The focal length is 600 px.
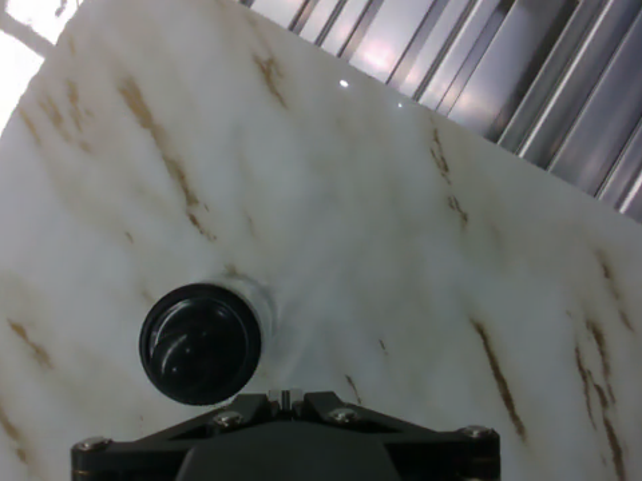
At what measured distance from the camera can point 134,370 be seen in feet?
1.386

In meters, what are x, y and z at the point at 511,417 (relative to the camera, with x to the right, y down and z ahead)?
(0.132, 0.123, 0.429)

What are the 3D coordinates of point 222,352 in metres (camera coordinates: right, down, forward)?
(-0.049, 0.056, 0.302)

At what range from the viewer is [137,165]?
42.2cm

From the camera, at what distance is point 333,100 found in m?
0.426

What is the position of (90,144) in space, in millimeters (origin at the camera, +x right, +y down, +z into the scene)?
(-163, -68, 421)

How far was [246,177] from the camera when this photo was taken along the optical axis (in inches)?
16.71

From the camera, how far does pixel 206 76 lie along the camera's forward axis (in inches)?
16.67

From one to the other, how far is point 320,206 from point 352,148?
0.046 meters

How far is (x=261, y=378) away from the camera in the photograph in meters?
0.425

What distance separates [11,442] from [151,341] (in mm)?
198

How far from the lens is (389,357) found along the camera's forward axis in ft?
1.401

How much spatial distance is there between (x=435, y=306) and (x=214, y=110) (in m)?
0.208

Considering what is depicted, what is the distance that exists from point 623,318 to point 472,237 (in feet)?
0.389

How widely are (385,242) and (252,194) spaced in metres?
0.100

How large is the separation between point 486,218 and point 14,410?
0.358 meters

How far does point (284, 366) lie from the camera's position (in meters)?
0.425

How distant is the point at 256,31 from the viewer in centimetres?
42.4
